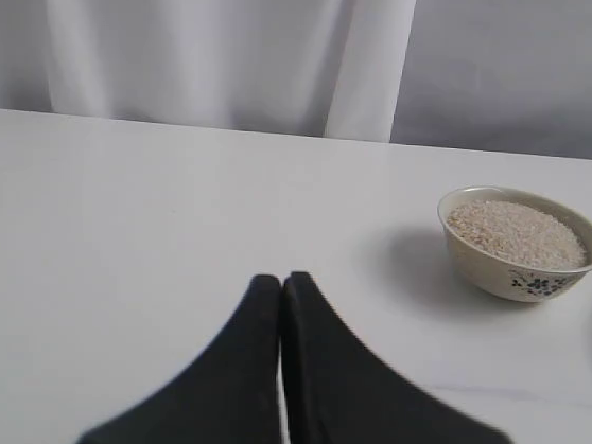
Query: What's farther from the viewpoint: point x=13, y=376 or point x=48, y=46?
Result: point x=48, y=46
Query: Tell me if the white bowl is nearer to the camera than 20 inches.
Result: yes
